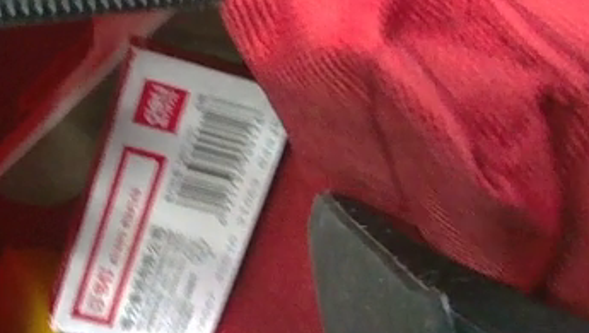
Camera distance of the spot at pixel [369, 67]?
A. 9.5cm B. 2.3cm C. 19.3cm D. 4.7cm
A.
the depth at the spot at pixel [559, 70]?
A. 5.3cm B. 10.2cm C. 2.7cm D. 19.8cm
B.
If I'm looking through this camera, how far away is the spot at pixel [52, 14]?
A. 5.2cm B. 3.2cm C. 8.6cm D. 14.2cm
C.
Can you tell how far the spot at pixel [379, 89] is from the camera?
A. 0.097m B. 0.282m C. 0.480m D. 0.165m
A.
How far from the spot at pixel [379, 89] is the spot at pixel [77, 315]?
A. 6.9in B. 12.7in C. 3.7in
C.
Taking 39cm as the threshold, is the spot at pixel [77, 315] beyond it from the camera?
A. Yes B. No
B.
